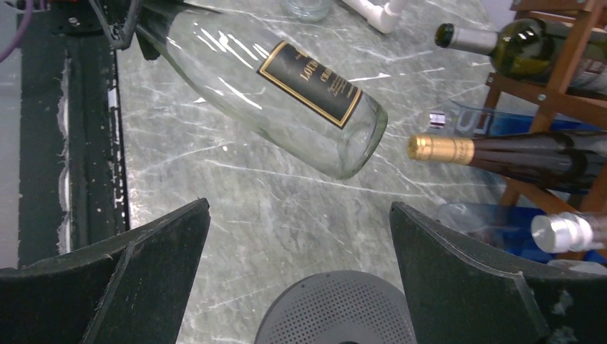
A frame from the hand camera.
Consider two statements: the grey perforated disc seen at (342,307) is to the right of the dark wine bottle seen at (552,159), and the grey perforated disc seen at (342,307) is to the left of the dark wine bottle seen at (552,159). Which statement holds, the second claim or the first claim?
Answer: the second claim
From the viewpoint of someone looking back toward the camera, is the wine rack seen at (590,110) on their left or right?
Answer: left
Which direction, left or right, would the dark wine bottle seen at (552,159) need to go to end up on the other side of the grey perforated disc seen at (342,307) as seen by the camera?
Answer: left
If objects were handed over in order from the top of the image to the bottom, which of the dark wine bottle seen at (552,159) or the grey perforated disc seen at (342,307) would be handed over first?
Answer: the dark wine bottle
If this photo were flipped upside down, would the grey perforated disc seen at (342,307) appear above the dark wine bottle seen at (552,159)?
Answer: yes
